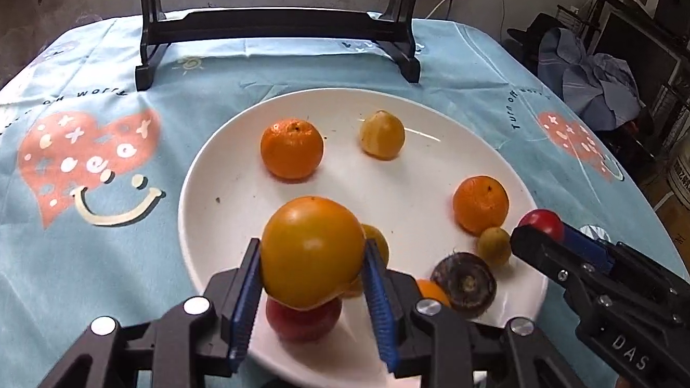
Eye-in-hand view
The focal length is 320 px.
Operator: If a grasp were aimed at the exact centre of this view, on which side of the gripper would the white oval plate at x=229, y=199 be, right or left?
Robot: Left
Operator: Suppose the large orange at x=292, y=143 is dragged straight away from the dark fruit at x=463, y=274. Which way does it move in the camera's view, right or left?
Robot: Left
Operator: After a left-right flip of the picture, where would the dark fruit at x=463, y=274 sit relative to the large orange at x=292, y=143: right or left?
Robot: Left
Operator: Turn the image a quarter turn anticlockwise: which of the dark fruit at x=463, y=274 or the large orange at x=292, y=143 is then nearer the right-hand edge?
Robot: The dark fruit
